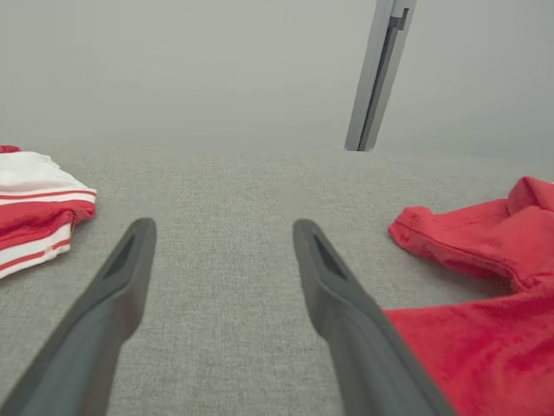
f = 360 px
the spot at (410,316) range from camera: 0.20 m
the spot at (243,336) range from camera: 0.20 m
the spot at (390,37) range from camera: 0.66 m
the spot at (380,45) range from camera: 0.66 m
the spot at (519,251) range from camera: 0.22 m
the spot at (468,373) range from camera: 0.19 m
